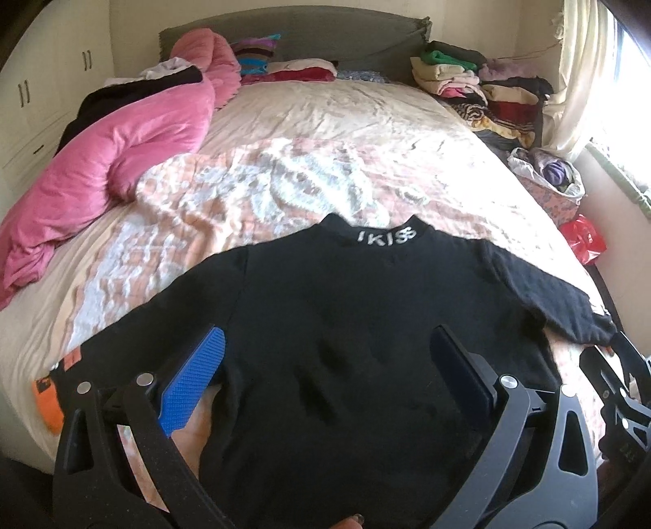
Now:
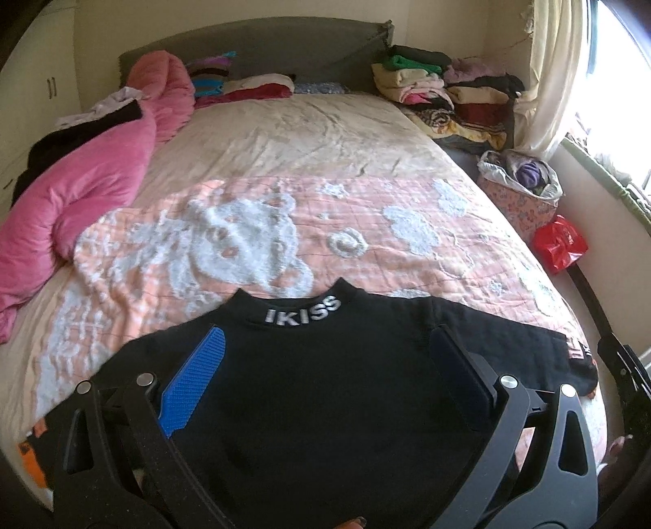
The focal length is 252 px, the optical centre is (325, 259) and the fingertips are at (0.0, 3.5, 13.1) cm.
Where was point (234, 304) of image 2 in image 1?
[328, 223]
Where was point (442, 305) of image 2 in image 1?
[493, 247]
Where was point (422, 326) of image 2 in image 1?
[480, 260]
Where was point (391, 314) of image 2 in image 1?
[455, 247]
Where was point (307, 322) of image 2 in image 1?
[391, 244]
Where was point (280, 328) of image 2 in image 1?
[369, 246]
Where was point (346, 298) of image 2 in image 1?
[420, 231]
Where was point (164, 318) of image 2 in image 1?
[250, 238]
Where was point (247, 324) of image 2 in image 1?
[340, 240]
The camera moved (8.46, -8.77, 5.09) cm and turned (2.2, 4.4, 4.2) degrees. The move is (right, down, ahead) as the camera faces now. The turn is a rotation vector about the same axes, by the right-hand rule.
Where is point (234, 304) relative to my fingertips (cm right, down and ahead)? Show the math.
Same point in image 1: (328, 223)
Lens distortion: too large to triangulate
Depth: about 28.4 cm
Right of the camera: about -10.9 cm
Down from the camera: about 5.5 cm
From the fingertips = (right, down, depth) - fingertips = (-10.9, 5.5, 28.4) - (0.0, 3.5, 13.1) = (-10.9, 2.0, 15.3) cm
Between the fingers? no
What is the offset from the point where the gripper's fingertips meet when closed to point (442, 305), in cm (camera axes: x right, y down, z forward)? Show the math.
Same point in image 1: (493, 247)
Lens distortion: too large to triangulate
Depth: about 31.0 cm
Right of the camera: about 15.9 cm
Down from the camera: about 6.2 cm
From the fingertips = (right, down, depth) - fingertips = (15.9, 6.2, 31.0) - (0.0, 3.5, 13.1) = (15.9, 2.7, 17.9) cm
Between the fingers? no
